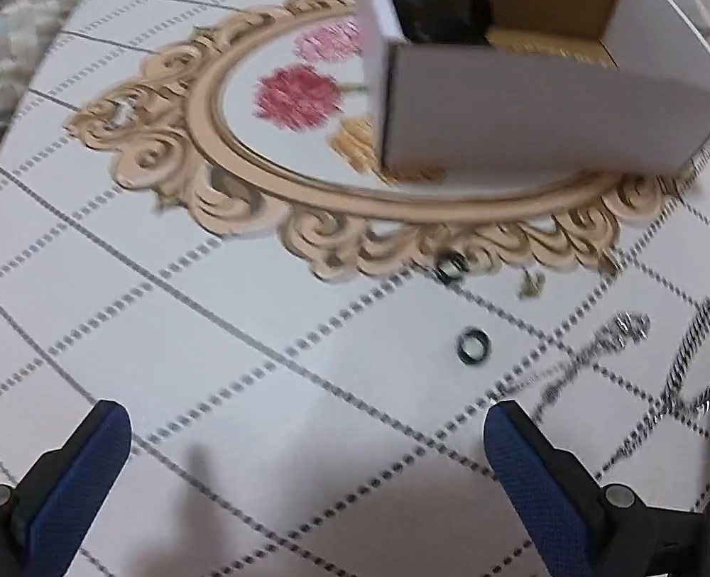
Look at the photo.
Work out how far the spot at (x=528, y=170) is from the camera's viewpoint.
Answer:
Approximately 185 millimeters
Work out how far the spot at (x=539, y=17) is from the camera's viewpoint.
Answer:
Approximately 213 millimeters
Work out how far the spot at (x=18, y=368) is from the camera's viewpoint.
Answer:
Approximately 146 millimeters
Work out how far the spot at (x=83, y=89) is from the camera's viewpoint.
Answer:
Approximately 204 millimeters
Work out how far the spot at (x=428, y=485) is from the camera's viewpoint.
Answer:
Approximately 139 millimeters
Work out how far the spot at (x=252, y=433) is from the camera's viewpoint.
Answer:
Approximately 143 millimeters
